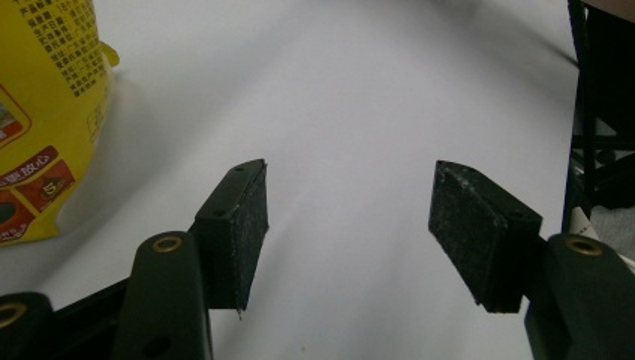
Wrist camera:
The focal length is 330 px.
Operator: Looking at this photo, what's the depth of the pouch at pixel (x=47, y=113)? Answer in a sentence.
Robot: The camera sees the pouch at pixel (x=47, y=113) at a depth of 3.9 in.
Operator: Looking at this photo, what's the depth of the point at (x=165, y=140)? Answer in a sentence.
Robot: The camera sees the point at (x=165, y=140) at a depth of 6.6 in.
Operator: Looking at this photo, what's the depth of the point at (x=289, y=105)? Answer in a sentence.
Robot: The camera sees the point at (x=289, y=105) at a depth of 7.9 in.
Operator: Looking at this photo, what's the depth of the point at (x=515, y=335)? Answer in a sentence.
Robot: The camera sees the point at (x=515, y=335) at a depth of 7.3 in.
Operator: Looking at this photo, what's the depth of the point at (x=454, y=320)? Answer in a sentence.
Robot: The camera sees the point at (x=454, y=320) at a depth of 7.0 in.
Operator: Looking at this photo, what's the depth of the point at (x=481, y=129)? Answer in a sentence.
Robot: The camera sees the point at (x=481, y=129) at a depth of 9.7 in.
